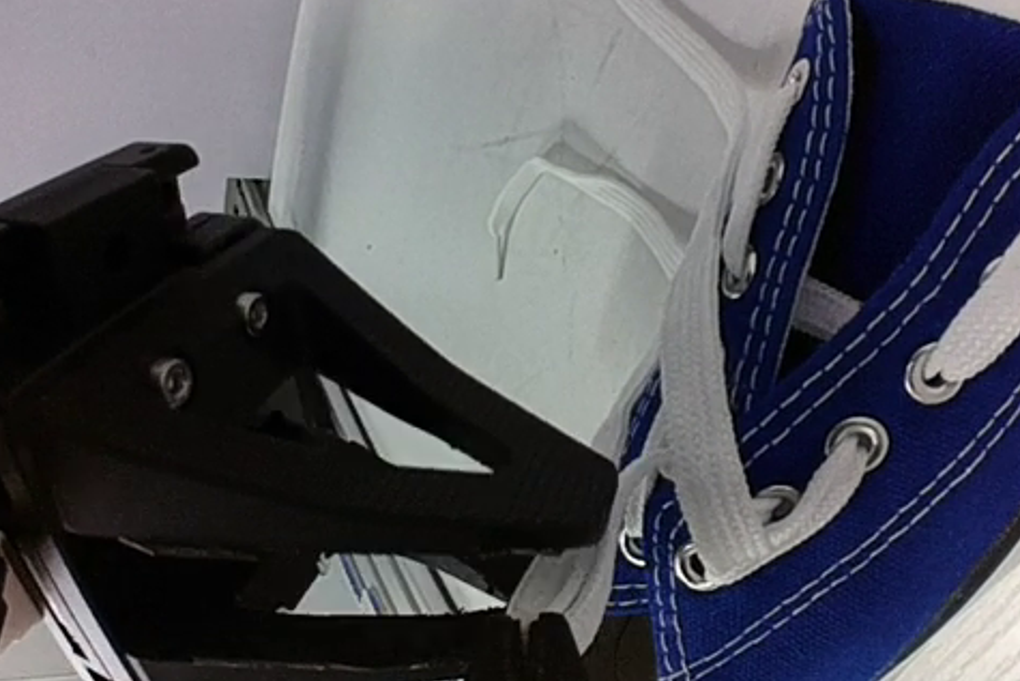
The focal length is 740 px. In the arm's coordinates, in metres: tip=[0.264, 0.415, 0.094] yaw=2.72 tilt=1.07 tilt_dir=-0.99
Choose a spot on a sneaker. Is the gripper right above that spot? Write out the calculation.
Sneaker: at (948, 286)
Where the gripper would land: (706, 582)
Offset right in the picture ≈ 0.034 m
Offset up in the picture ≈ 0.048 m
Picture right, in the arm's axes = (cos(yaw), sin(yaw)) = (cos(2.72), sin(2.72)) = (-0.912, 0.409)
Picture up, in the arm's axes = (-sin(yaw), cos(yaw)) = (-0.409, -0.912)
Move = offset right × picture right + offset up × picture up = 0.034 × (-0.912, 0.409) + 0.048 × (-0.409, -0.912) = (-0.051, -0.030) m
Goal = tip + move = (0.264, 0.415) + (-0.051, -0.030) = (0.213, 0.385) m
Length of the move = √((-0.051)² + (-0.030)²) = 0.059 m
Lined up (within 0.02 m)? 0.059 ≥ 0.02, so no
